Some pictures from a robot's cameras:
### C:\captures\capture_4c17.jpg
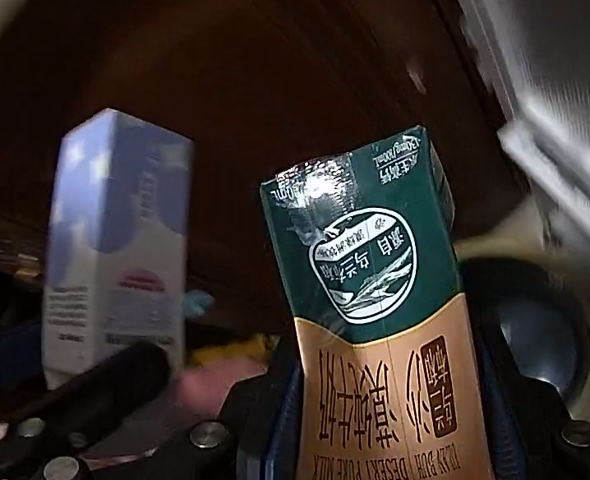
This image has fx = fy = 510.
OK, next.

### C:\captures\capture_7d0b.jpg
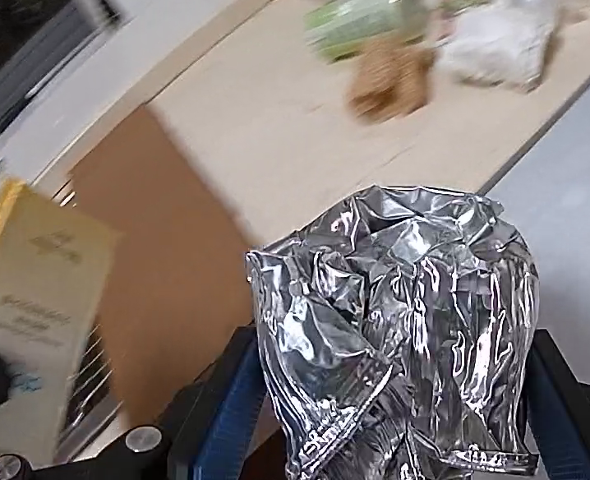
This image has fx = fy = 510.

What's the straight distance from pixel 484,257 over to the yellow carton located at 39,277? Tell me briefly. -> About 13.6 centimeters.
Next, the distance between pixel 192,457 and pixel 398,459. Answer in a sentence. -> They're about 4.3 centimeters apart.
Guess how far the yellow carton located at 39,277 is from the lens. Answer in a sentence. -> The yellow carton located at 39,277 sits about 15.4 centimeters away.
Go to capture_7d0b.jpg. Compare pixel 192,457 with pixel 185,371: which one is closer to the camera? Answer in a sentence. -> It looks like pixel 192,457 is nearer.
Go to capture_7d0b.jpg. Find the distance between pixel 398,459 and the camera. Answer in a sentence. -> I'd say 9.6 centimeters.
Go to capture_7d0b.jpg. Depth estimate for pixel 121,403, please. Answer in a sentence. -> The camera is 34.9 centimeters from pixel 121,403.
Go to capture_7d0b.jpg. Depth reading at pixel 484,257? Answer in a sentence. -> Its depth is about 9.9 centimeters.
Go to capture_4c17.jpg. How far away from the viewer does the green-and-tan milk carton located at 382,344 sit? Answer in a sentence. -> The green-and-tan milk carton located at 382,344 sits about 9.4 centimeters away.
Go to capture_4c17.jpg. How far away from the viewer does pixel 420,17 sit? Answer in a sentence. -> That's 34.9 centimeters.
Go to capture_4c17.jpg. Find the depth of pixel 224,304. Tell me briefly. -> Somewhere near 57.8 centimeters.
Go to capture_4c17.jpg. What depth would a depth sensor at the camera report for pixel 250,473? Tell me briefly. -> About 7.2 centimeters from the camera.
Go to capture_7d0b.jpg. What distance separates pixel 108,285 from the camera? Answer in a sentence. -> I'd say 45.1 centimeters.
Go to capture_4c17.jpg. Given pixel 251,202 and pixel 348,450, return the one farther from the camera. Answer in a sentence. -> Pixel 251,202 is further away.
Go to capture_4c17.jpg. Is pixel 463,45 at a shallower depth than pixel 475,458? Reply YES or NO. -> NO.
